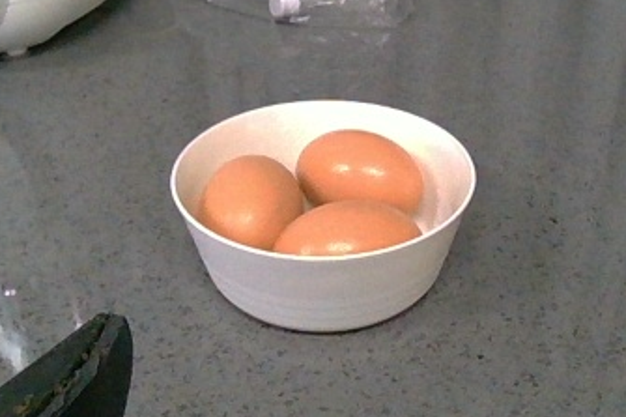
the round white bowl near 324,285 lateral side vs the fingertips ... Left
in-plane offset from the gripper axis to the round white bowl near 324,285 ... Left by 0.8 inches, down by 3.6 inches
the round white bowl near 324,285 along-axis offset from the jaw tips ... 5.0 inches
